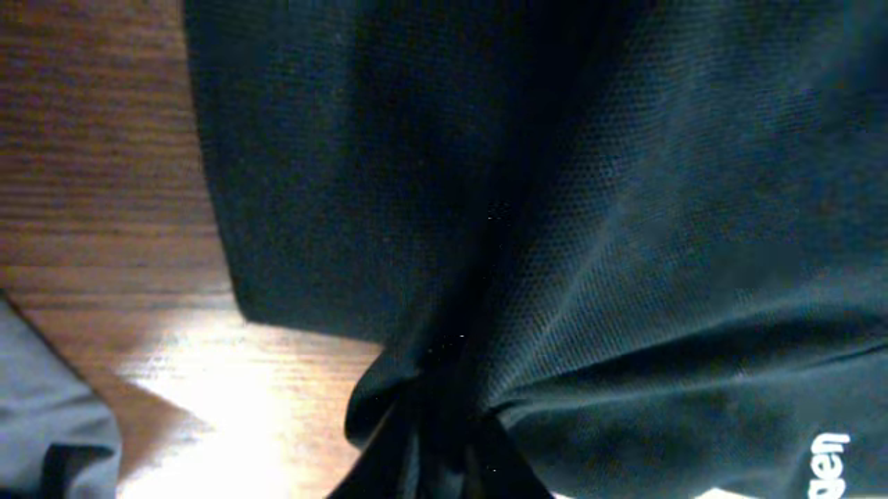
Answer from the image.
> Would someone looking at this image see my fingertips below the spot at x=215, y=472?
No.
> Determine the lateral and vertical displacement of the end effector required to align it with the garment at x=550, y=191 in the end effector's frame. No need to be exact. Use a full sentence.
To line the gripper up with the garment at x=550, y=191, it should move 21 mm right and 43 mm up.
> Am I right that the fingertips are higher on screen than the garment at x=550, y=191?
No.
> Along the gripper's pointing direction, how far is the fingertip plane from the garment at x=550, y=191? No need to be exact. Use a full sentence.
Counting only the direction the gripper points, the garment at x=550, y=191 is ahead of the jaw tips by 15 mm.
